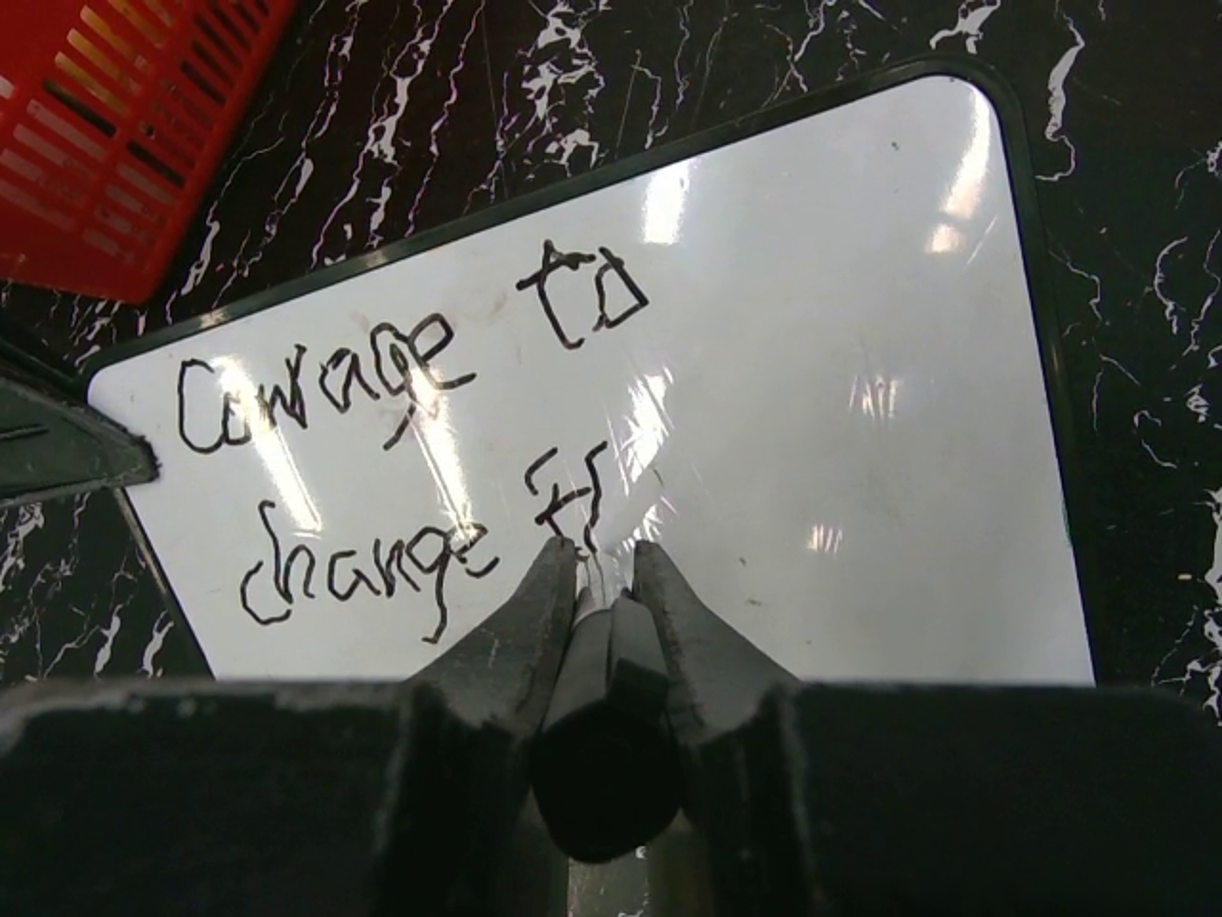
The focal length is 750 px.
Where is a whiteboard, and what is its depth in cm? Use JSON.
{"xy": [753, 354], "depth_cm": 20.0}
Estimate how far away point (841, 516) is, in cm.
20.8
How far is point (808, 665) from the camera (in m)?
0.222
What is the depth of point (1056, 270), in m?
0.293
